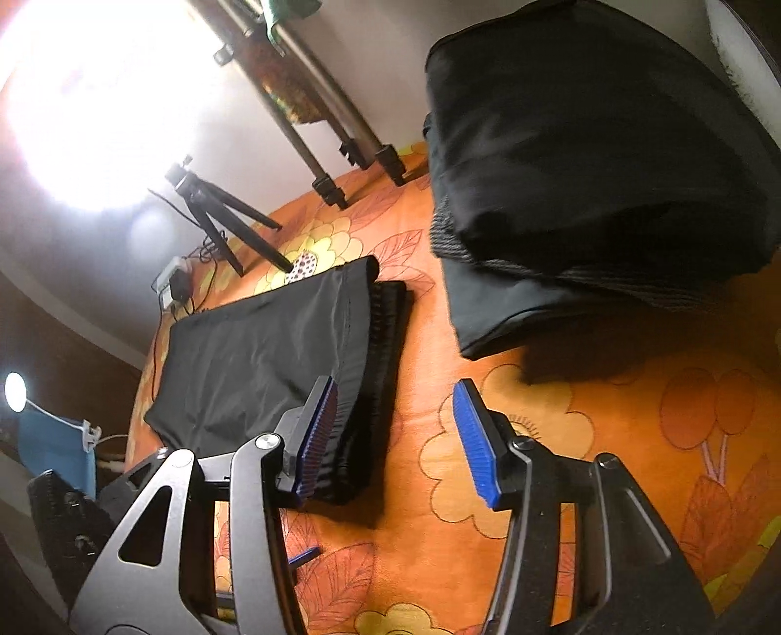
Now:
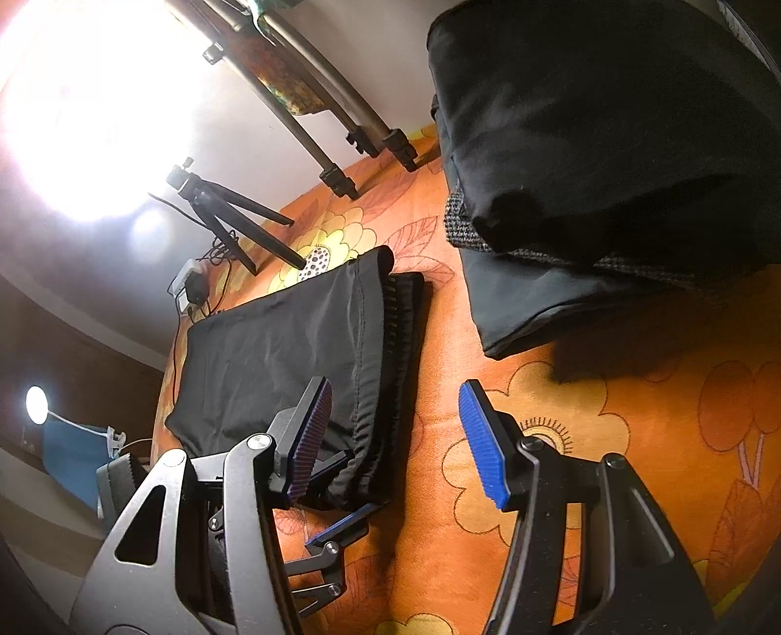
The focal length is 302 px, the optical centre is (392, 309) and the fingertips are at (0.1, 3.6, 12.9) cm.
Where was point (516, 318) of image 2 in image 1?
[490, 322]
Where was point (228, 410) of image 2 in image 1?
[210, 406]
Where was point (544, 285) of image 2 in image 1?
[517, 293]
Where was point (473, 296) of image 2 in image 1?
[453, 302]
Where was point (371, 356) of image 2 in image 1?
[355, 357]
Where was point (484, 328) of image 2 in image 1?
[462, 331]
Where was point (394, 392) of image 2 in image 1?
[374, 390]
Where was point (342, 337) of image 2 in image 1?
[326, 338]
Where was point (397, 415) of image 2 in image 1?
[376, 412]
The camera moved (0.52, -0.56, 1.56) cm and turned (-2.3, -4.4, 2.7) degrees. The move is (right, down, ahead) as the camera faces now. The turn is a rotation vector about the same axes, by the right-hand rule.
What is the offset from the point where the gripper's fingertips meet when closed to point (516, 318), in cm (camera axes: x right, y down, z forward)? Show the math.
Same point in image 1: (490, 322)
Lens distortion: small
With the camera's turn undone = (490, 322) rotated by (2.3, 4.4, -2.7) degrees = (517, 305)
Parallax in y = 305 − 318 = -13 px
Pixels from centre = 305 − 309 = -4 px
Depth = (focal length × move down − pixels from centre × move ahead) ÷ parallax = (302 × (-0.56) − (-4) × 1.56) ÷ (-13) = (-169.12 − (-6.24)) ÷ (-13) = -162.88 ÷ (-13) = 12.5 cm
Right of the camera ≈ 5.5 cm
Down from the camera ≈ 0.4 cm
From the fingertips = (right, down, depth) − fingertips = (5.5, 0.4, 12.5) − (0.1, 3.6, 12.9) = (5.4, -3.2, -0.4) cm
Would the fingertips close on that exact spot? no
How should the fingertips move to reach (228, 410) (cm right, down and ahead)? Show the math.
Same point in image 1: (210, 406)
Lens distortion: too large to triangulate
Depth by eye ≈ 29.8 cm
Right of the camera ≈ -18.9 cm
Down from the camera ≈ 11.6 cm
From the fingertips = (right, down, depth) − fingertips = (-18.9, 11.6, 29.8) − (0.1, 3.6, 12.9) = (-19.0, 8.0, 16.9) cm
Would the fingertips close on that exact spot? no
